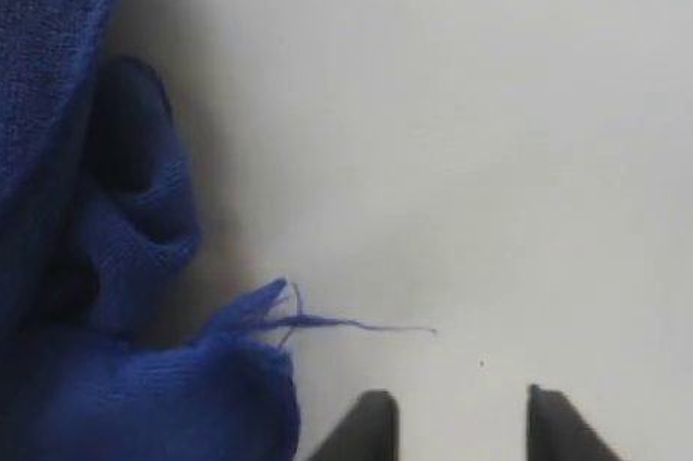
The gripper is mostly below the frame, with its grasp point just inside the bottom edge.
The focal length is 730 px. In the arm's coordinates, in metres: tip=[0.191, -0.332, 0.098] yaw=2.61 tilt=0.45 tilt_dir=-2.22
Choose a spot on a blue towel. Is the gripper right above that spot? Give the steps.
Blue towel: at (100, 178)
Going straight down, the gripper lands at: (442, 396)
Error right in the picture ≈ -0.077 m
Error up in the picture ≈ 0.051 m
Picture right, in the arm's axes = (cos(yaw), sin(yaw)) = (cos(2.61), sin(2.61)) = (-0.862, 0.507)
Picture up, in the arm's axes = (-sin(yaw), cos(yaw)) = (-0.507, -0.862)
Move = error right * picture right + error up * picture up = -0.077 * (-0.862, 0.507) + 0.051 * (-0.507, -0.862) = (0.041, -0.083) m
New position = tip + move = (0.191, -0.332) + (0.041, -0.083) = (0.232, -0.415) m
Distance to move = sqrt(0.041^2 + (-0.083)^2) = 0.093 m
Lined up (within 0.02 m)? 0.093 >= 0.02, so no
